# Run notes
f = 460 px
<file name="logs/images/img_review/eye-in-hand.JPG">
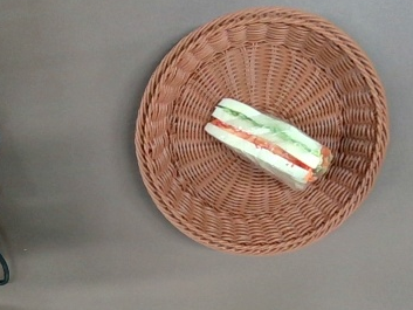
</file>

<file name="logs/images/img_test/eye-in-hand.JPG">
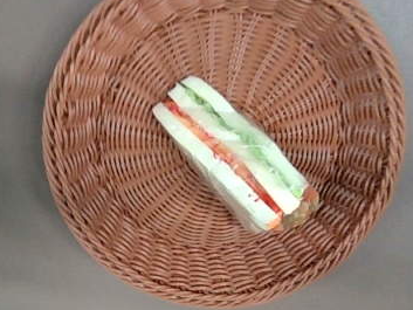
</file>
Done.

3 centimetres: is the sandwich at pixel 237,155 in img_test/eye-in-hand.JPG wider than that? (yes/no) Yes
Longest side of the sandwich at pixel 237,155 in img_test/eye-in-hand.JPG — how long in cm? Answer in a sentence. I'd guess 15.1 centimetres.
